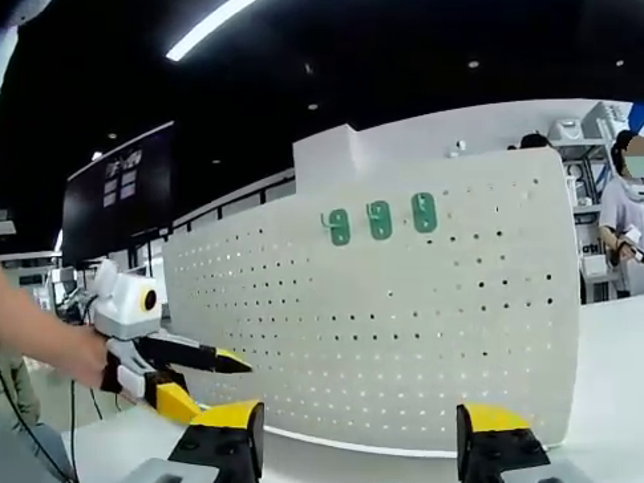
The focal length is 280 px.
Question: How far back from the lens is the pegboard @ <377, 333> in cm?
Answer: It's roughly 31.4 centimeters from the lens.

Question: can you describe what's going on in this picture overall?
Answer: a big pale board full of holes stands in the middle, with a few green pieces attached near its top. an arm with a white and yellow gripper device reaches in from the left, and another pair of yellow-tipped jaws shows at the bottom. there's a dark ceiling above, plus shelves and a person off to the right.

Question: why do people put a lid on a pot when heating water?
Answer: it traps the heat so the water boils faster.

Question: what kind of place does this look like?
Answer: an indoor lab or workshop

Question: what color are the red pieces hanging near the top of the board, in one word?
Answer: green

